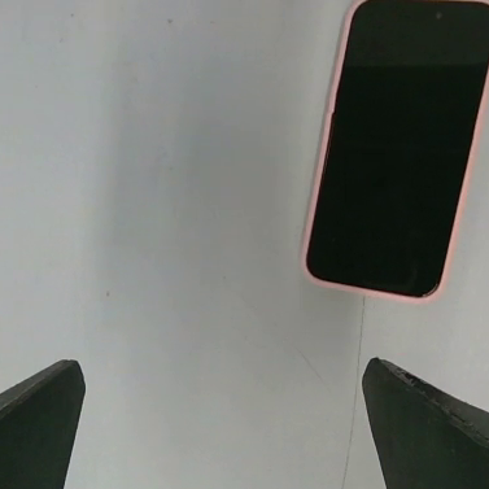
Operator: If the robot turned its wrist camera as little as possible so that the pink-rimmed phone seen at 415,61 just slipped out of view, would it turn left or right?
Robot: left
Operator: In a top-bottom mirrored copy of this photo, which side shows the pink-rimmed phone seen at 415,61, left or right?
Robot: right
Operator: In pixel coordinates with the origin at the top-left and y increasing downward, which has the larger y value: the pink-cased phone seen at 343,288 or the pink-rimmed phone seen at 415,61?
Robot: the pink-cased phone
